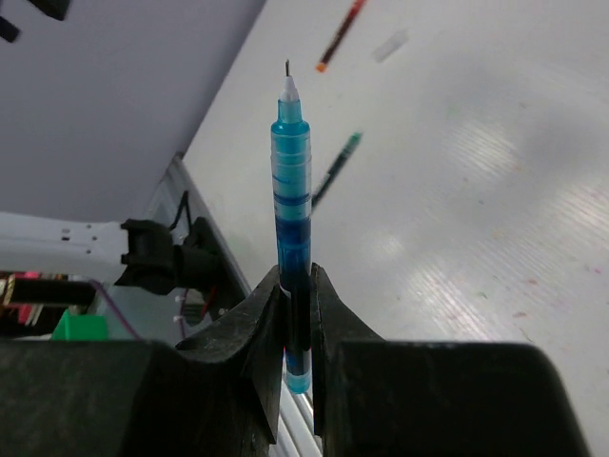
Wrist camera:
<question>Could you work out the distance between the loose cap located at column 390, row 45 and point column 151, row 204? Answer in centimetres. Just the number.</question>
<answer>57.7</answer>
<question>distance camera the loose cap located at column 390, row 45
Answer in centimetres. Just the number.</question>
<answer>42.6</answer>
<question>Tell me if the light blue pen located at column 292, row 171 is farther away than point column 347, row 135. True or false?</question>
<answer>false</answer>
<question>distance from camera to the orange-tipped pen located at column 342, row 32? Answer in centimetres. Just the number.</question>
<answer>48.2</answer>
<question>Give me the range from the camera to point column 424, row 201. Answer in centimetres. Just the number.</question>
<answer>36.2</answer>
